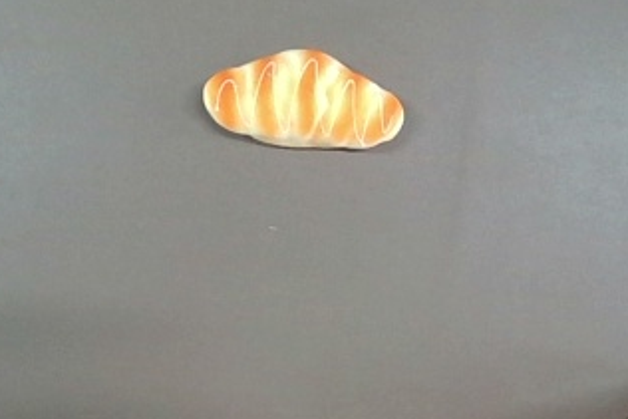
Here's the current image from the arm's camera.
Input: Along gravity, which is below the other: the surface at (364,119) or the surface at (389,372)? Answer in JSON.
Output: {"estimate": "surface at (389,372)"}
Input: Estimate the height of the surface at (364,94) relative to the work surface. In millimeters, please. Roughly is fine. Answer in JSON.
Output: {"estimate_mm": 26}
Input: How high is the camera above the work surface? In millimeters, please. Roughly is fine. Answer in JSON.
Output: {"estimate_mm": 552}
